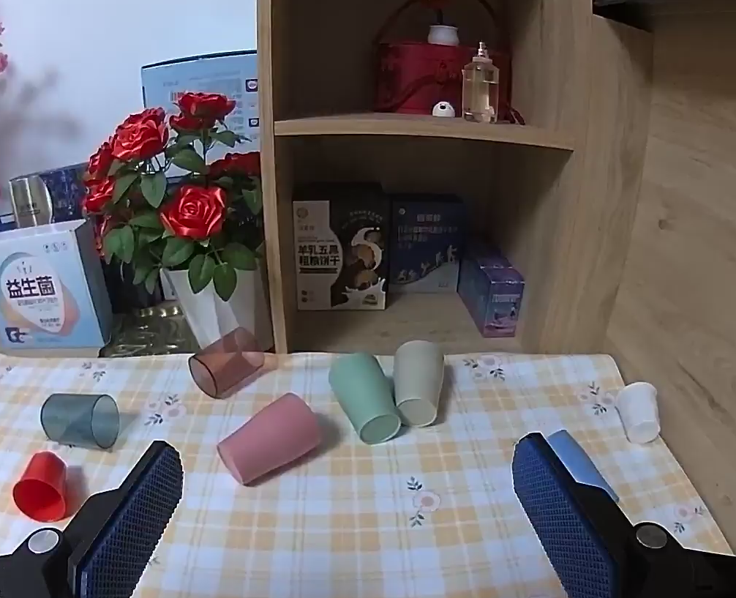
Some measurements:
**Question:** Does the red cup @ <42, 487> appear deeper in the image than the spot at <314, 323>?
**Answer:** No

**Question:** Does the pale cup @ <418, 380> appear deeper in the image than the pink cup @ <271, 439>?
**Answer:** Yes

**Question:** Does the small white cup @ <640, 412> appear deeper in the image than the blue cup @ <581, 463>?
**Answer:** Yes

